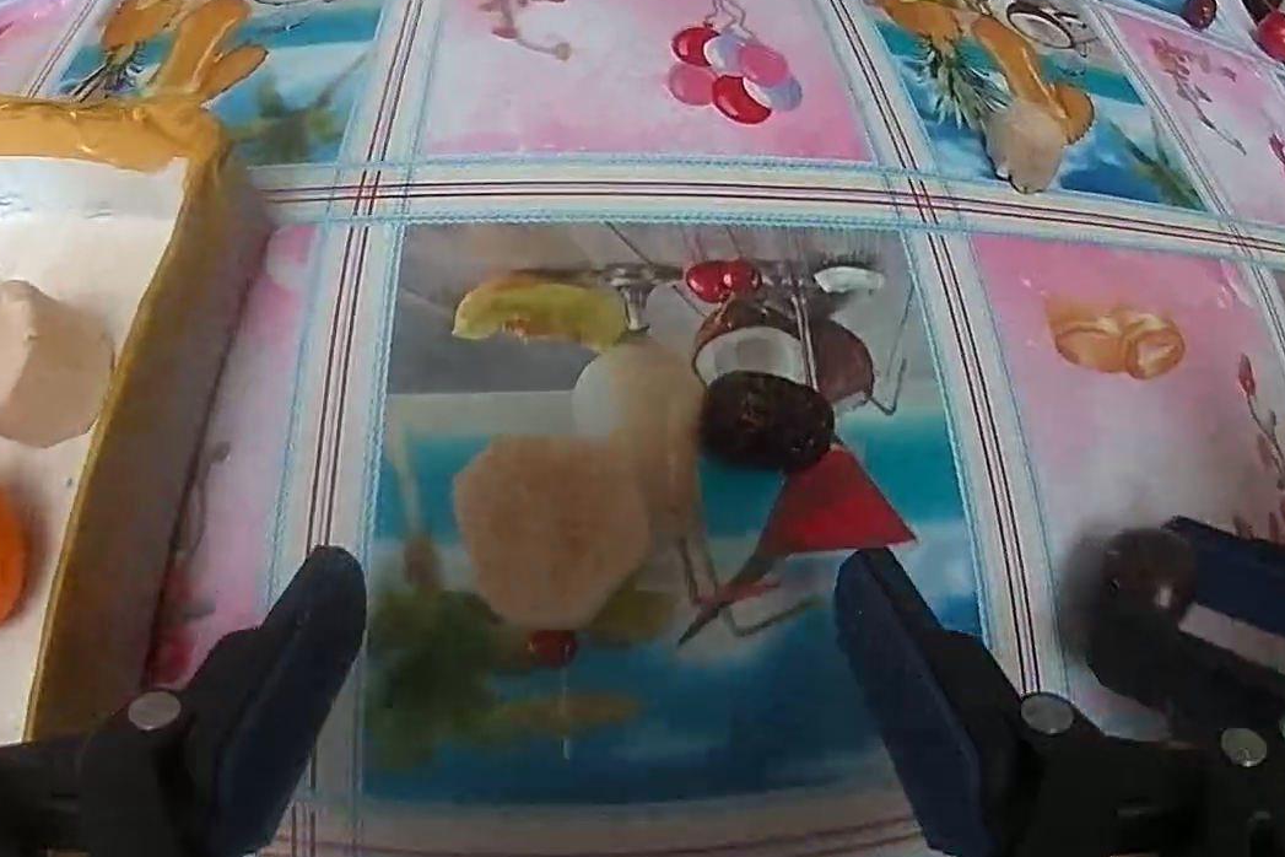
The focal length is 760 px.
Query: If the pale cut chunk were packed so it is in the same image column as the dark passion fruit seen at (765, 419), would that mean pushing it left?
Result: no
Query: In standard pixel coordinates, does the pale cut chunk have a smaller x-coordinate than the dark passion fruit seen at (765, 419)?
Result: yes
